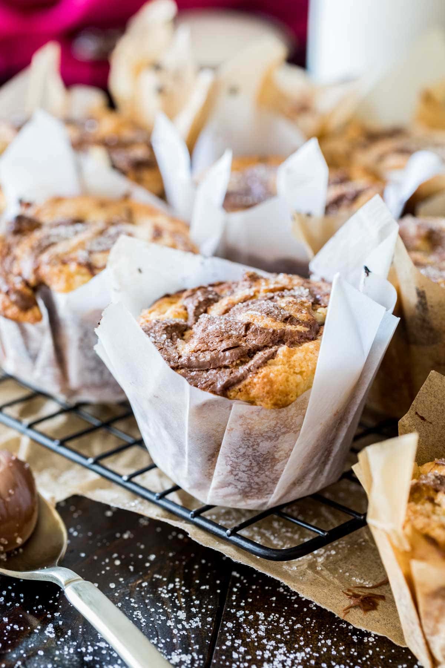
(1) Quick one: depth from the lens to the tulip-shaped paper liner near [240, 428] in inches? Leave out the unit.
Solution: 13.9
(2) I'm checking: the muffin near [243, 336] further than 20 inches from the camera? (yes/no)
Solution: no
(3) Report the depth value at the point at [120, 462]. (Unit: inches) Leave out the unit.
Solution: 17.0
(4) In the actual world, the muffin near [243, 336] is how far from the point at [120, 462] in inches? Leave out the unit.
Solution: 3.6
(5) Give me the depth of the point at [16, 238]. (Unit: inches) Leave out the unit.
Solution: 18.6
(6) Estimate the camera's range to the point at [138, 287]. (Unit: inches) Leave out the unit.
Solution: 16.2
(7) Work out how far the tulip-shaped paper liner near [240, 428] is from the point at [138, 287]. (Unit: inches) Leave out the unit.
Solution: 3.3
